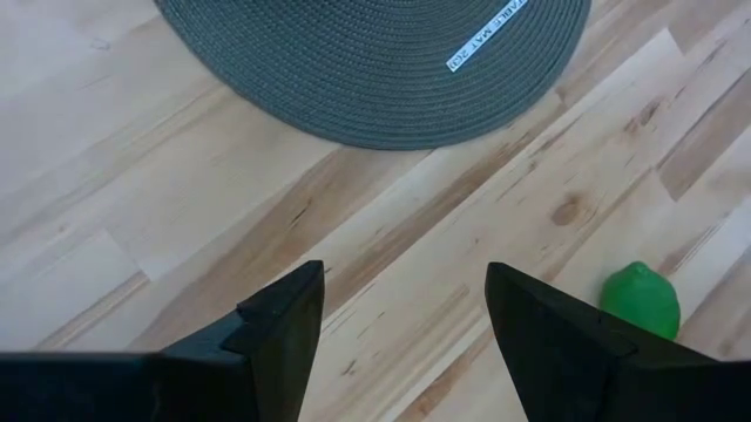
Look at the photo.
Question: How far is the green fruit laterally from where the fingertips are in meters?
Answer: 0.19 m right

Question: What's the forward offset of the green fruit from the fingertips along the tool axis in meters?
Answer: 0.15 m

